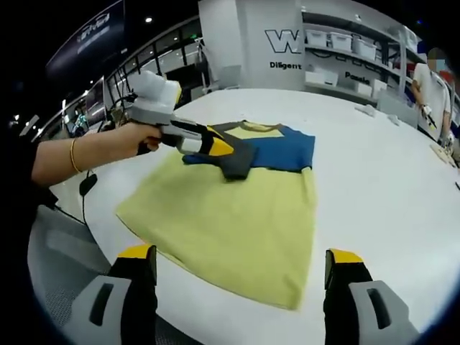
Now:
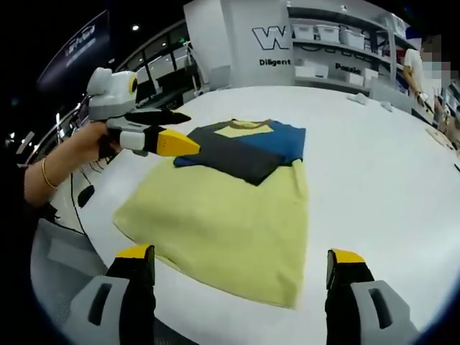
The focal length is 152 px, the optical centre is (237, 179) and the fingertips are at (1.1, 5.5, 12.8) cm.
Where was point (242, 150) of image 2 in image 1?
[252, 153]
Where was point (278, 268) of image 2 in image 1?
[282, 271]
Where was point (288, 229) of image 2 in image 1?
[294, 234]
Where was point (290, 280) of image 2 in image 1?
[294, 283]
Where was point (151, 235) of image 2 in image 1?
[155, 229]
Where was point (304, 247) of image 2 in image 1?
[309, 253]
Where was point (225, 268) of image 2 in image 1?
[230, 268]
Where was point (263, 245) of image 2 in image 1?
[269, 248]
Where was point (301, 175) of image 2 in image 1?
[310, 183]
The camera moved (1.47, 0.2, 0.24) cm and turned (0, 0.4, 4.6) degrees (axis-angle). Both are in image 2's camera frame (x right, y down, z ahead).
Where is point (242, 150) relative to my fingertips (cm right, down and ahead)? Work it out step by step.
Match in image 1: (252, 153)
Lens distortion: small
With the camera's turn undone = (252, 153) rotated by (0, -0.4, -4.6) degrees = (249, 152)
Shift in x = 249 − 242 = 7 px, too small to triangulate
Depth by eye ≈ 32.5 cm
Right of the camera = (x − centre x) × depth ÷ focal length = (242 − 237) × 32.5 ÷ 152 = 1.1 cm
Down from the camera = (y − centre y) × depth ÷ focal length = (150 − 179) × 32.5 ÷ 152 = -6.2 cm
From the fingertips = (right, down, depth) − fingertips = (1.1, -6.2, 32.5) − (1.1, 5.5, 12.8) = (0.0, -11.7, 19.7) cm
Would closing now pinch that exact spot? no
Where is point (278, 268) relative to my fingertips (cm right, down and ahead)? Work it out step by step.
Match in image 1: (282, 271)
Lens distortion: too large to triangulate
Depth by eye ≈ 14.8 cm
Right of the camera ≈ 4.7 cm
Down from the camera ≈ 10.2 cm
From the fingertips = (right, down, depth) − fingertips = (4.7, 10.2, 14.8) − (1.1, 5.5, 12.8) = (3.6, 4.7, 2.0) cm
Would closing now pinch that exact spot? no
